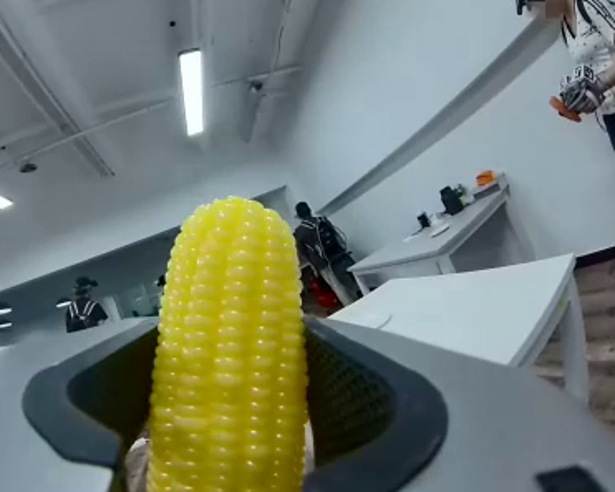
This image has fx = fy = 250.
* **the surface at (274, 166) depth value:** 4.096 m
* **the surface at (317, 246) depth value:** 3.078 m
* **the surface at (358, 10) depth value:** 1.670 m
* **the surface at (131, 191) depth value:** 3.136 m
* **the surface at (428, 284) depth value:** 0.968 m
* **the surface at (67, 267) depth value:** 2.660 m
